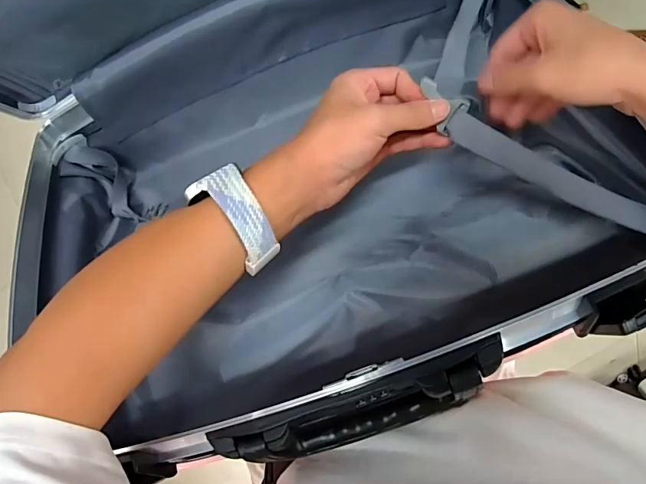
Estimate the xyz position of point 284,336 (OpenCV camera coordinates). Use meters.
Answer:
(-0.038, 0.091, 0.450)

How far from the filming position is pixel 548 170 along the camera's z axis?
1.043ft

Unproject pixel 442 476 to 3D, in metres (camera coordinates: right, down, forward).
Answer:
(0.074, 0.152, 0.272)

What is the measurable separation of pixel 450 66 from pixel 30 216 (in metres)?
0.48

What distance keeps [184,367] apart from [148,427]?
0.08m

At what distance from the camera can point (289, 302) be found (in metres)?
0.45

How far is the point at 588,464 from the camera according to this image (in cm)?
23.0

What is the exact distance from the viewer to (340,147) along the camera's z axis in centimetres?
29.3

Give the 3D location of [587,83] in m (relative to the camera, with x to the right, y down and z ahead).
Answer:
(0.146, -0.090, 0.224)

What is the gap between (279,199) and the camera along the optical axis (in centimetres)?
29.3

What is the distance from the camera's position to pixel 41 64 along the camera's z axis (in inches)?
17.79

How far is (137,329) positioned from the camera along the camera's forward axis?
23.6cm

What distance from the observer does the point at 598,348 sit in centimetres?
156.7

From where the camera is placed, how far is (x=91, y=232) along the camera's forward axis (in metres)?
0.54
